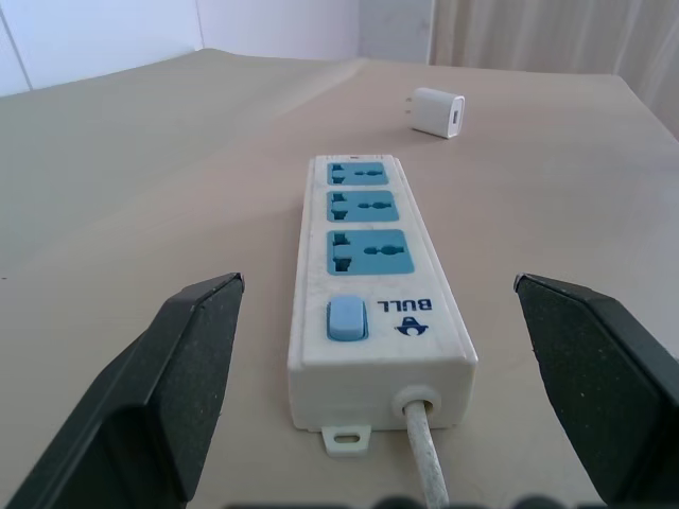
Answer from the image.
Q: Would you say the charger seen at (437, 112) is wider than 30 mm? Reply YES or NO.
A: YES
